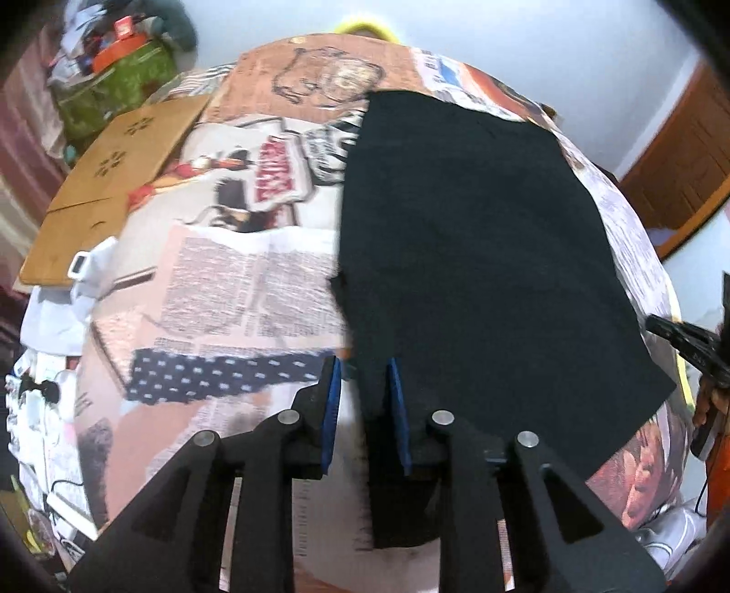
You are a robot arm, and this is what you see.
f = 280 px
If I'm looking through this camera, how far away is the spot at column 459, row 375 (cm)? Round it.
15 cm.

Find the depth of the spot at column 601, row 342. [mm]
171 mm.

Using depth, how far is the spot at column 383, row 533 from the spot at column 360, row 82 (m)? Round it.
0.61 m.

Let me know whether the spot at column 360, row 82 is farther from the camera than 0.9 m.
Nope.

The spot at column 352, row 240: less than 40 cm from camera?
Yep.

